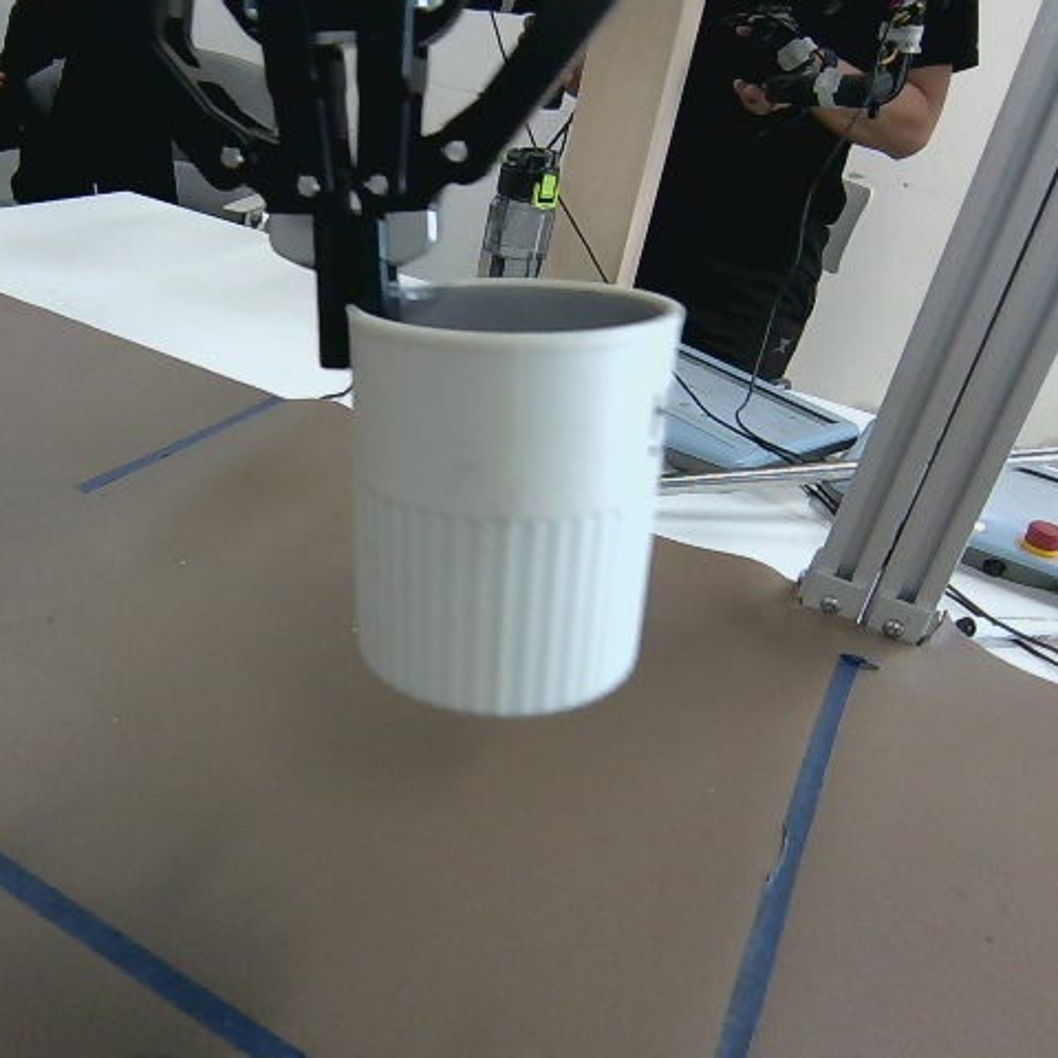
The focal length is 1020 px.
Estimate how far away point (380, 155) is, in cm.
29.6
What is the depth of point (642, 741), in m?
0.447
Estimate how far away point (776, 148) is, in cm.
139.5
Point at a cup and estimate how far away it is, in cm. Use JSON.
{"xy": [545, 552], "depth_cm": 28.5}
